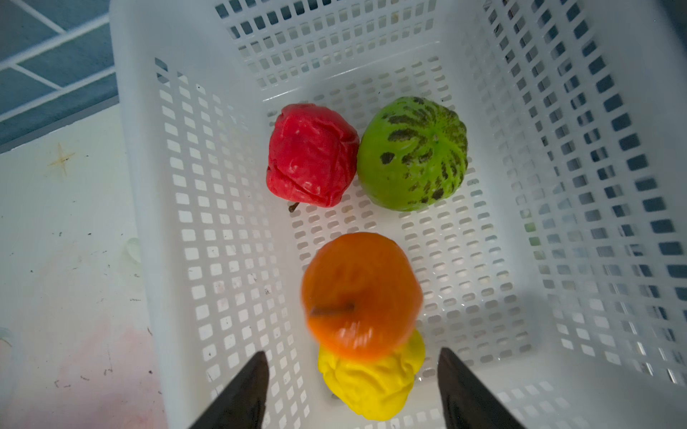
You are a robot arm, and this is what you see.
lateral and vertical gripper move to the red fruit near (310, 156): left by 2.4 centimeters, up by 5.2 centimeters
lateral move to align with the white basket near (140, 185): left by 11.0 centimeters
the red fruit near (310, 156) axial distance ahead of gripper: 9.9 centimeters
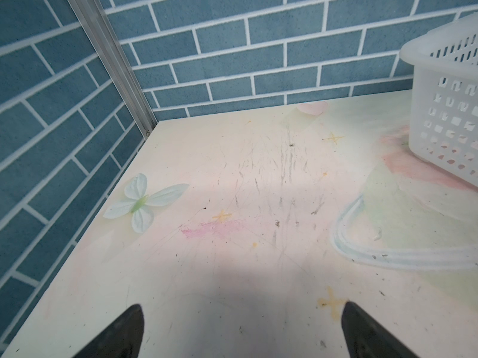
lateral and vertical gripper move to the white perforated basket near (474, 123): right by 20.2 centimeters, up by 5.9 centimeters
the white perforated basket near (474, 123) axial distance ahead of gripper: 11.9 centimeters
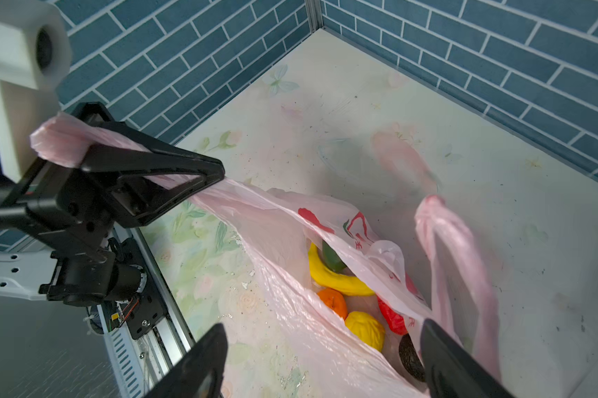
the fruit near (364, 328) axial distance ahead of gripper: 16.3 centimeters
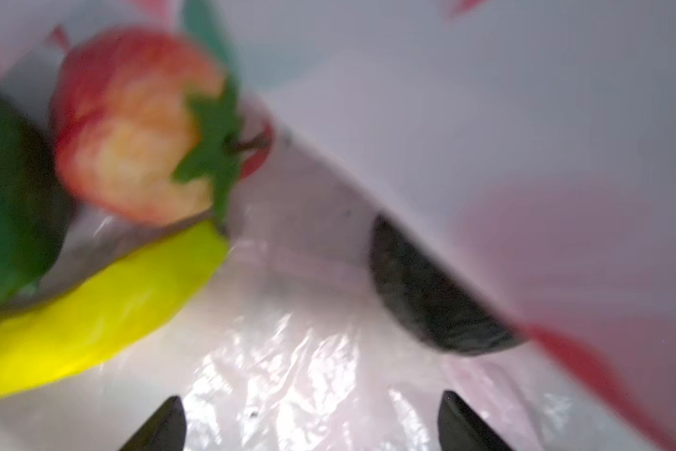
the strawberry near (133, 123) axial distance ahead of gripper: 3.5 centimeters
